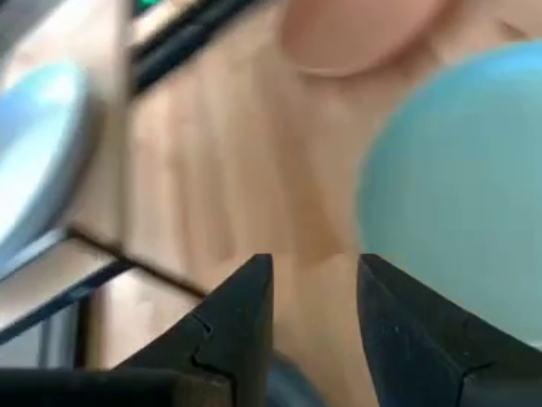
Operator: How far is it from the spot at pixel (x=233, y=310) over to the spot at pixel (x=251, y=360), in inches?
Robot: The vector from the spot at pixel (x=233, y=310) to the spot at pixel (x=251, y=360) has a length of 0.4 inches.
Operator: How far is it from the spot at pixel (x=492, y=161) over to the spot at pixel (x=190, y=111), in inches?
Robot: The vector from the spot at pixel (x=492, y=161) to the spot at pixel (x=190, y=111) has a length of 14.0 inches.
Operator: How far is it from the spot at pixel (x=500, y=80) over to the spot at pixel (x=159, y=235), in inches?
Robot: The vector from the spot at pixel (x=500, y=80) to the spot at pixel (x=159, y=235) has a length of 13.3 inches.
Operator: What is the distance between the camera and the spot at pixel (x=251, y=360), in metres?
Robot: The distance between the lens and the spot at pixel (x=251, y=360) is 0.070 metres.
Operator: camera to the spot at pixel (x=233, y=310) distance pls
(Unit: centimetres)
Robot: Along the camera's viewing axis, the spot at pixel (x=233, y=310) is 7.7 centimetres out.
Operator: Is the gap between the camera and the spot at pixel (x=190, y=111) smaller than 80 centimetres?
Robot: yes
